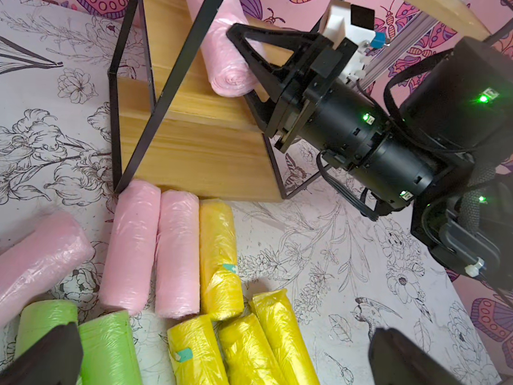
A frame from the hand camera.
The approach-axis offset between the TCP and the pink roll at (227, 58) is 0.230 m.
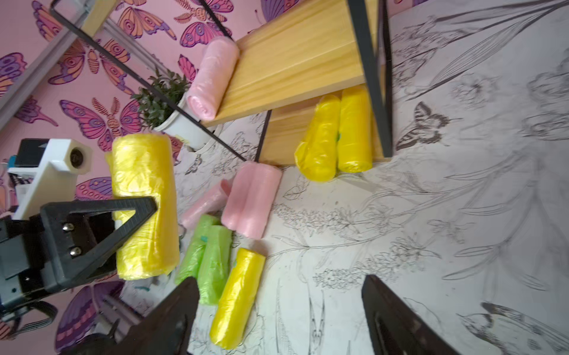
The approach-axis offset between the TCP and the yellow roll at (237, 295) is 0.147 m.
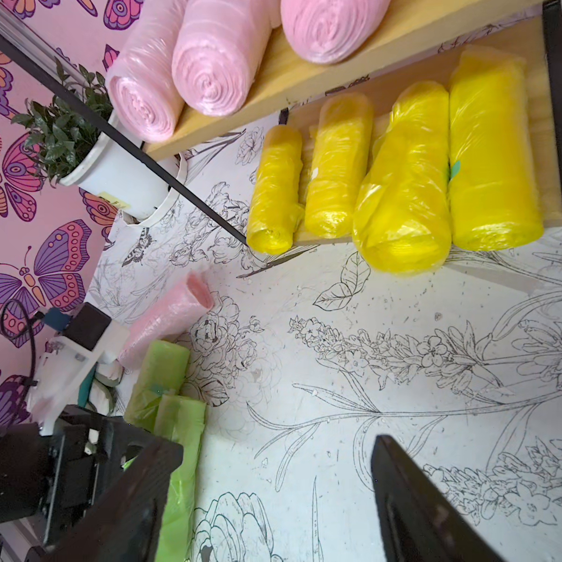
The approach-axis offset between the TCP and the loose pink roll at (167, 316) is 0.258 m.
